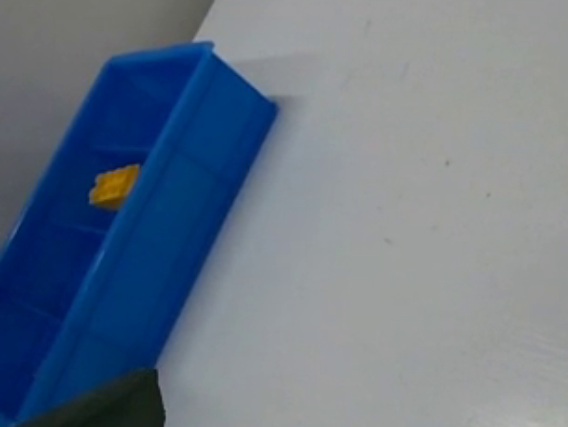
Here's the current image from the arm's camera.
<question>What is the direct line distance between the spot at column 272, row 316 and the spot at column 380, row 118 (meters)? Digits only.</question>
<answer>0.170</answer>
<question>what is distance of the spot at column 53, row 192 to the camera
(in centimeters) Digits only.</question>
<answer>74.4</answer>
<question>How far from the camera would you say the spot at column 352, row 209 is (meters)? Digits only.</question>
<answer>0.532</answer>
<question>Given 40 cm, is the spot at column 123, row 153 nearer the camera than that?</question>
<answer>nope</answer>
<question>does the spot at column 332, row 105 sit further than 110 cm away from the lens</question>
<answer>nope</answer>
